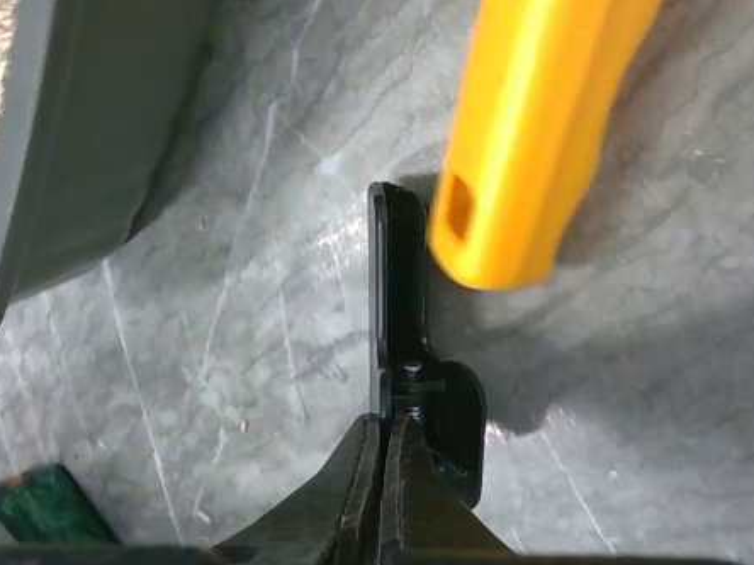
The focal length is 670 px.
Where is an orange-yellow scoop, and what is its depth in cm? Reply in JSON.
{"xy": [566, 12], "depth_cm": 10.0}
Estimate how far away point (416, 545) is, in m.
0.08
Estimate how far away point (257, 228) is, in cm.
18.6
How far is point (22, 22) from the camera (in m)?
0.12
